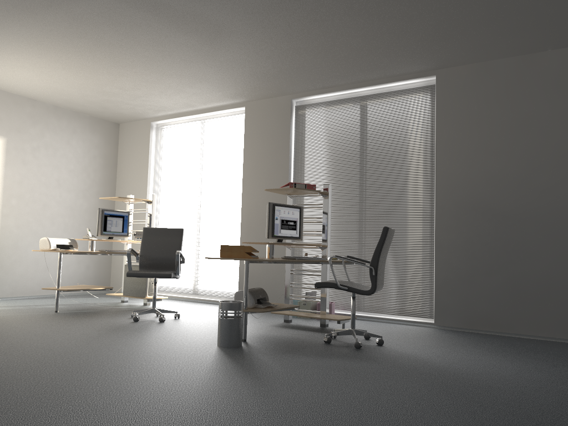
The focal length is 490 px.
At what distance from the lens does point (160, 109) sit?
7.80 m

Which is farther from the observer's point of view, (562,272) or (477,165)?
(477,165)

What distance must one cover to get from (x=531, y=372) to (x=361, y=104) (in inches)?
153

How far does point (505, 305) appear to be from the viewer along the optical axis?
17.0ft

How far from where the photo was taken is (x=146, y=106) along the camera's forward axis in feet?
25.2

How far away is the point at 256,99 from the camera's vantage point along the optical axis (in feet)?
23.4

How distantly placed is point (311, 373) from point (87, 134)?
649cm

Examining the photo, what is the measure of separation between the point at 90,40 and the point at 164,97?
193cm

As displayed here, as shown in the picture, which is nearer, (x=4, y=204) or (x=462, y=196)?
(x=462, y=196)

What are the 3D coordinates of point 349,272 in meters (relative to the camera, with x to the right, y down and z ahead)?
(0.83, 0.75, 6.24)

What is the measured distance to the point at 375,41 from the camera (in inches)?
200

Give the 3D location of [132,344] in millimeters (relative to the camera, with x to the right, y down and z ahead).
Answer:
(-1255, 1089, 4085)

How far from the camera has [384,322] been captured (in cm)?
584

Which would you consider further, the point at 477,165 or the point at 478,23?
the point at 477,165

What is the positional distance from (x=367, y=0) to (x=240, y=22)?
1237 millimetres

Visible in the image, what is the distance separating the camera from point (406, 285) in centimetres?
584

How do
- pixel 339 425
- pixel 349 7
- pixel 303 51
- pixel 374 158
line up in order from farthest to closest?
pixel 374 158 → pixel 303 51 → pixel 349 7 → pixel 339 425

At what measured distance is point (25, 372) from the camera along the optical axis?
10.1ft

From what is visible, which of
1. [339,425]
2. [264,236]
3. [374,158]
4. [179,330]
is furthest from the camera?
[264,236]

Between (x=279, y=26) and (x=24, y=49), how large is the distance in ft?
9.75

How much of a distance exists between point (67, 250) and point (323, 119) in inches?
144

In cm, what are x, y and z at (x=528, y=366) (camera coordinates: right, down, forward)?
(183, 115, 368)

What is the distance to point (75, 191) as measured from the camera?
26.3 feet
